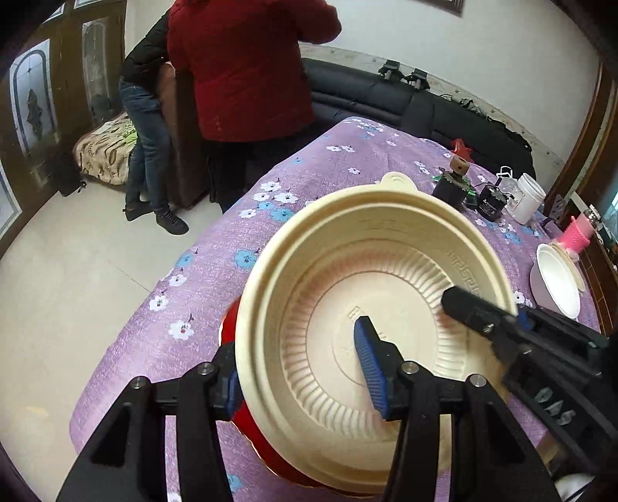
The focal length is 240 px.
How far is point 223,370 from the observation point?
7.8cm

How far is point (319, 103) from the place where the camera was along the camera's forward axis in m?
1.246

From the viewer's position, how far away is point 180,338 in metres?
0.166

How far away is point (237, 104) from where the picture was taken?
575 millimetres

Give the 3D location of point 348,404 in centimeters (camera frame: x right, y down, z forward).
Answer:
(2.0, 7.3, 10.3)

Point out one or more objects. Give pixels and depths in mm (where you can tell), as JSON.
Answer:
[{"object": "pink spool", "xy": [576, 236]}, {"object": "cream plastic bowl", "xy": [386, 294], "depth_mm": 135}]

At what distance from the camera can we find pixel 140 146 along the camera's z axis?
93.8 cm

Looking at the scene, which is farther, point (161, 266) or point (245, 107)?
point (161, 266)

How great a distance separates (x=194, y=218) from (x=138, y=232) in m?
0.382

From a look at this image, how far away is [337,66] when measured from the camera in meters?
1.144

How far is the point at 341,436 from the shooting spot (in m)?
0.087

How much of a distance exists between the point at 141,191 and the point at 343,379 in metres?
1.612

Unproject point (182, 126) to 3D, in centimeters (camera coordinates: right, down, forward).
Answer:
(-61.7, -65.6, 91.0)

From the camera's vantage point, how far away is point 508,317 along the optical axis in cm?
8.4

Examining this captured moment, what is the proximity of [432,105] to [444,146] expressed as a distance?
0.268m

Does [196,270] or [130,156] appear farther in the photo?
[130,156]

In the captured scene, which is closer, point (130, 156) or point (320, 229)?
point (320, 229)

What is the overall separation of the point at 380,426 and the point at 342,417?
0.066 ft
